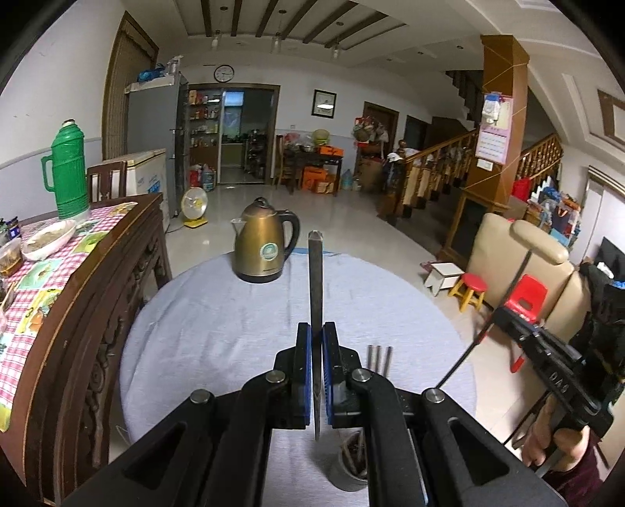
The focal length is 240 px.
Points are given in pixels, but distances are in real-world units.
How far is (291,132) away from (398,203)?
8.273ft

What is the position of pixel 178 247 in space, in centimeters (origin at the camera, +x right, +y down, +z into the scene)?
(-125.7, -19.1, 200.5)

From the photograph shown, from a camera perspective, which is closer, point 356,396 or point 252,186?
point 356,396

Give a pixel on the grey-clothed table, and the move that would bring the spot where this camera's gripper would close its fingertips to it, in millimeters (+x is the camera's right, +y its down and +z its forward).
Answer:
(219, 312), offset (-231, 77, 431)

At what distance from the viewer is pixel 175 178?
7.712 feet

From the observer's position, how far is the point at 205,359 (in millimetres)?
435

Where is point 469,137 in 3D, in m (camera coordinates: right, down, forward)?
(2.545, -2.113, 2.842)

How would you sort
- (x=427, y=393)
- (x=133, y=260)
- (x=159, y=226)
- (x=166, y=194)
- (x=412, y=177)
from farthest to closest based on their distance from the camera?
(x=412, y=177) → (x=166, y=194) → (x=159, y=226) → (x=133, y=260) → (x=427, y=393)

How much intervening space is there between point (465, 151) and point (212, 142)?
14.638 feet

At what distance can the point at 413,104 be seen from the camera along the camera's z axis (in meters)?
4.317

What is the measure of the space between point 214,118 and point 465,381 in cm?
482.7

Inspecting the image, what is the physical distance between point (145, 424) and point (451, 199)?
3864 millimetres

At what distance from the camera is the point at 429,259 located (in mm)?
2435

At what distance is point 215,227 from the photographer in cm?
245.1

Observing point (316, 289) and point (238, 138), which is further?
point (238, 138)

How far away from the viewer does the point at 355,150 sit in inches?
183.88

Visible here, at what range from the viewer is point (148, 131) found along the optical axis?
1.880 metres

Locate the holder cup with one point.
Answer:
(348,474)

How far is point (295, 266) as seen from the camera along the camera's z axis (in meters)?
0.794
